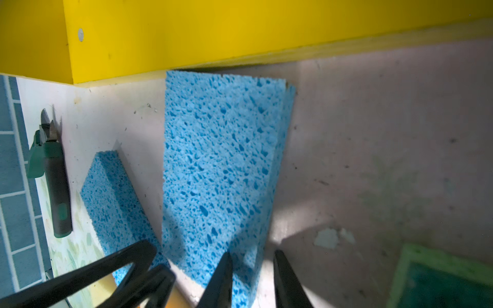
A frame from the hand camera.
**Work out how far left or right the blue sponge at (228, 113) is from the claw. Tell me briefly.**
Approximately 9 millimeters to the left.

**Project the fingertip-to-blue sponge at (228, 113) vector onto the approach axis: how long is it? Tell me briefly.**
Around 20 millimeters forward.

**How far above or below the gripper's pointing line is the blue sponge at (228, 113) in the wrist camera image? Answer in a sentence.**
It's 69 millimeters up.

